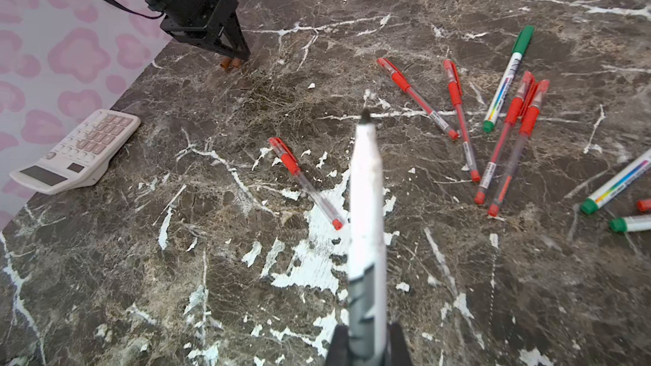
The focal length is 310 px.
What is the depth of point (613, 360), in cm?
20.7
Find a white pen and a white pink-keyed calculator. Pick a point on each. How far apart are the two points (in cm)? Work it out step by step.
White pen: at (367, 257), depth ≈ 8.2 cm
White pink-keyed calculator: at (73, 166), depth ≈ 43.9 cm
Gap in the image plane ≈ 40.8 cm
Depth gap = 43.9 - 8.2 = 35.7 cm
Distance = √(gap in the image plane² + depth gap²) = √(40.8² + 35.7²) = 54.2 cm
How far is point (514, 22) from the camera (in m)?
0.385
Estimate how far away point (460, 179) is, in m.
0.300
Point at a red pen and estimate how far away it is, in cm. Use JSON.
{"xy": [525, 89], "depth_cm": 32.4}
